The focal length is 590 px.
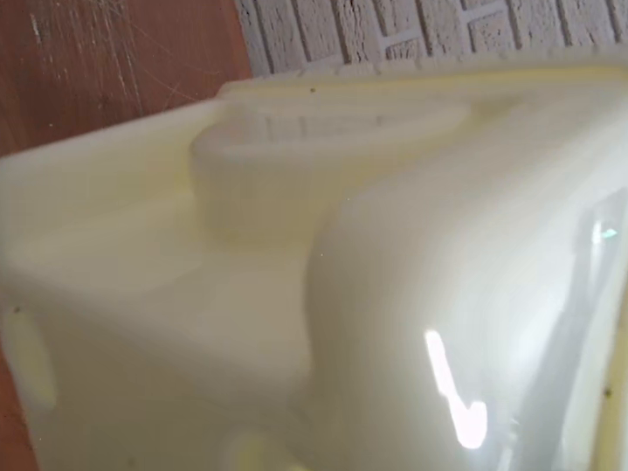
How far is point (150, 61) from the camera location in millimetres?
426

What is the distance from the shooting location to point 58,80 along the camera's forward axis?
328mm

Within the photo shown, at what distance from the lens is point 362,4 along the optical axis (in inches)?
25.13

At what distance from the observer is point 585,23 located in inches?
23.03
